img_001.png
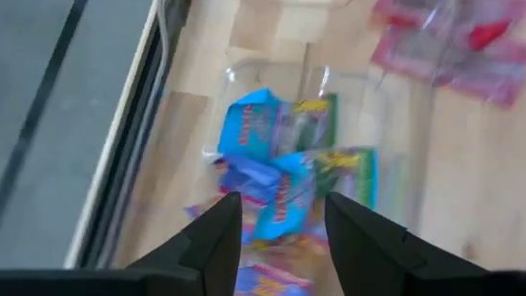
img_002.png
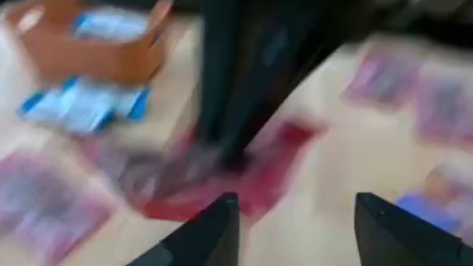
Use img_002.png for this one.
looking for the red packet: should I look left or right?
left
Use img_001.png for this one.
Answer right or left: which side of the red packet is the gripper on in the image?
left
